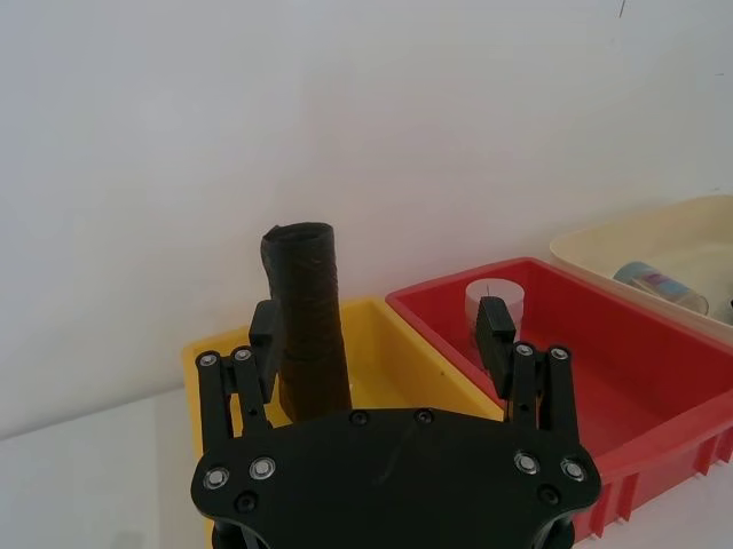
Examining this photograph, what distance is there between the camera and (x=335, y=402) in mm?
331

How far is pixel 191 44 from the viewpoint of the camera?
335 mm

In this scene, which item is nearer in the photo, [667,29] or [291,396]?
[291,396]

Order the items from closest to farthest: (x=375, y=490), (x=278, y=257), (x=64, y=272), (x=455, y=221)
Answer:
(x=375, y=490)
(x=278, y=257)
(x=64, y=272)
(x=455, y=221)

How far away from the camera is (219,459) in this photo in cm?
10.9

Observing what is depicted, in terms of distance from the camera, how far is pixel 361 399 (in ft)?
1.333

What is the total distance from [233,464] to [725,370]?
35.4cm

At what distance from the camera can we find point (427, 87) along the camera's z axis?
423 mm

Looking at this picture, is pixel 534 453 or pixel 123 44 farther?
pixel 123 44

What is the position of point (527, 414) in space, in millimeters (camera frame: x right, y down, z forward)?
(48, 41, 132)

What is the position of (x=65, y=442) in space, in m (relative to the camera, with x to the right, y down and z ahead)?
(-0.252, 0.140, 0.375)

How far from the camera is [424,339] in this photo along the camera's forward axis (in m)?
0.373

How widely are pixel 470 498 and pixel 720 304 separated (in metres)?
0.566

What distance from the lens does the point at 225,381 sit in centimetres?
14.3

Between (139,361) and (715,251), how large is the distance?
0.723 meters

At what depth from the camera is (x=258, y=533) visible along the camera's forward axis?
0.311ft

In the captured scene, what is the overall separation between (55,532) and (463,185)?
0.451m
